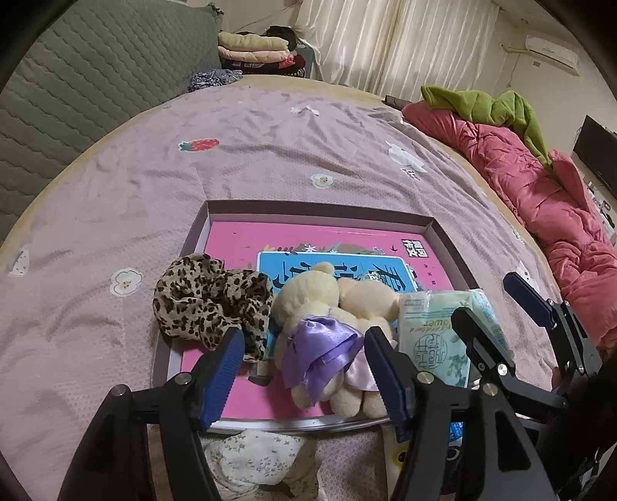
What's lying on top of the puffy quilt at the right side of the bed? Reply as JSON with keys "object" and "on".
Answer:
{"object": "green blanket", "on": "pink quilt"}
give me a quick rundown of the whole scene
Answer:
It's a bedroom, seen from above a bed, with black gripper arms reaching in from the bottom and right. A shallow tray on the bed holds soft toys, a patterned cloth and a packet. Folded textiles, a quilt and curtains are further back.
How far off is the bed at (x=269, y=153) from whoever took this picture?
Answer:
37.2 cm
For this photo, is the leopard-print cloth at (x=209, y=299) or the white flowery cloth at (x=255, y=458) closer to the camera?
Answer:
the white flowery cloth
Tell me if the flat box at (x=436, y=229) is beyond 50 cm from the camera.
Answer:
no
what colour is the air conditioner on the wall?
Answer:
The air conditioner is white.
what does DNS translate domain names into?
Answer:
IP addresses
